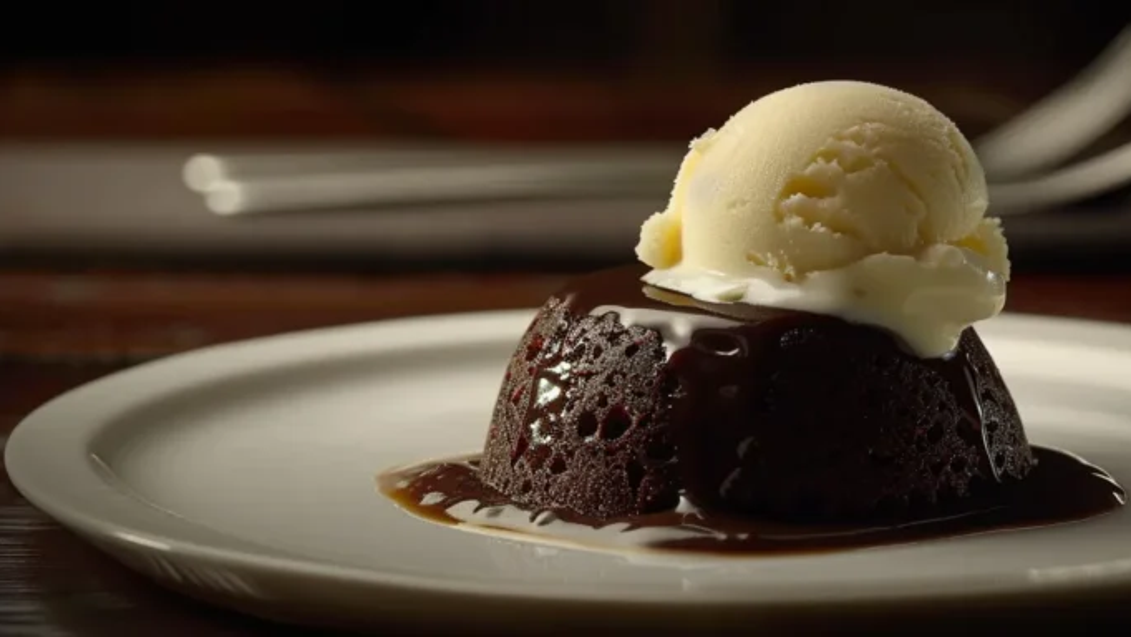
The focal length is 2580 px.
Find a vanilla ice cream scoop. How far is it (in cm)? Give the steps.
Pixel: (836, 214)
Opposite edges: (674, 191), (1002, 238)
Span in the image = √((1002 - 674)² + (238 - 191)²) = 331 px
Actual span ≈ 4.7 cm
Distance = focal length × actual span / span in the image = 2580 × 4.7 / 331 = 36.6 cm
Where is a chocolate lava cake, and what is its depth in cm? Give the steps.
Pixel: (743, 413)
Opposite edges: (498, 398), (1024, 433)
Span in the image = √((1024 - 498)² + (433 - 398)²) = 527 px
Actual span ≈ 7.4 cm
Distance = focal length × actual span / span in the image = 2580 × 7.4 / 527 = 36.2 cm
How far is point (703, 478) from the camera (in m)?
0.355
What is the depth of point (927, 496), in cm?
36.0
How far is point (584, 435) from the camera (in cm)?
37.0
